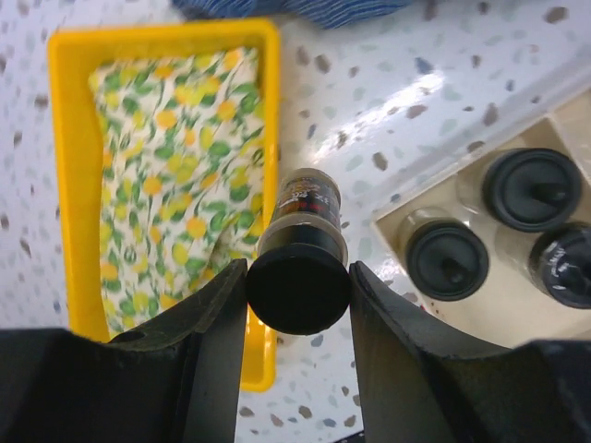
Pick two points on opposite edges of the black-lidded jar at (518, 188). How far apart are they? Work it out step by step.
Physical size ≈ 5.9 cm
Edge pixels: (518, 149), (518, 230)
Apparent size = 230 − 149 = 81 px
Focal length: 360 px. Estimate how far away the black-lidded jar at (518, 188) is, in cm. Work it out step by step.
Depth = focal length × physical size / apparent size = 360 × 5.9 / 81 = 26.2 cm
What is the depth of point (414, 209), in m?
0.38
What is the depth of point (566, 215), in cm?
25.8
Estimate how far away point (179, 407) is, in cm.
6.5
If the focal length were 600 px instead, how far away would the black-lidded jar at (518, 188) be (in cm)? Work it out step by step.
Depth = focal length × physical size / apparent size = 600 × 5.9 / 81 = 43.7 cm
